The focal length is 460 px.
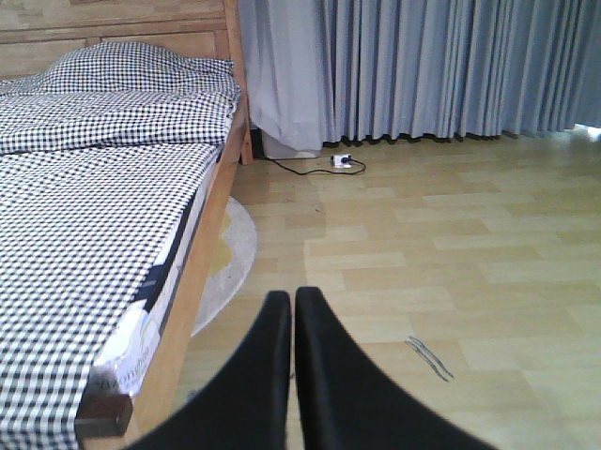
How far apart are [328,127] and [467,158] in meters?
0.81

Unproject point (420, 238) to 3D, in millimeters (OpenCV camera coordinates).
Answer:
(528, 134, 1907)

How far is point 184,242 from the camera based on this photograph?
3.704 feet

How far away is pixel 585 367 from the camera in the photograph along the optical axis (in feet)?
4.22

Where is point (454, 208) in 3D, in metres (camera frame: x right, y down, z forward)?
(0.743, 0.013, 2.118)

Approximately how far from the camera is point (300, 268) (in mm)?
1644

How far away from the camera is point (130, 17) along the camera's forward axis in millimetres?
2324

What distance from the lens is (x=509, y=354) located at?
1340mm

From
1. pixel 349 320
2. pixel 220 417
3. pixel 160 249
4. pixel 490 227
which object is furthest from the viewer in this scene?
pixel 490 227

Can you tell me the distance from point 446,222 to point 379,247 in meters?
0.45

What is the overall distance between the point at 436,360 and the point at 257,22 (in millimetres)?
1901

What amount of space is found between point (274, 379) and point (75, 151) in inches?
65.63

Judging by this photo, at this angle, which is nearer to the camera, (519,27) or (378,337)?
(378,337)

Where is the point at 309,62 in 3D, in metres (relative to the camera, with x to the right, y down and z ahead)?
(0.101, -0.775, 2.518)

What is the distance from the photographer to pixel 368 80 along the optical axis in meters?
2.69

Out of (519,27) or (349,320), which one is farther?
(519,27)

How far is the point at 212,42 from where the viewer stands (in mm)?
2391

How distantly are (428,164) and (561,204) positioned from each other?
27.26 inches

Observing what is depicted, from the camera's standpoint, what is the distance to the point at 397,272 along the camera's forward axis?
67.15 inches

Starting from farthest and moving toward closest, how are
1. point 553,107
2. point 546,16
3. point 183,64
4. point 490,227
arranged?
point 553,107, point 546,16, point 183,64, point 490,227

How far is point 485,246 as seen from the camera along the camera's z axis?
6.019 ft

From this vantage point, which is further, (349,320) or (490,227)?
(490,227)

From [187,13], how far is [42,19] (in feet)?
2.33
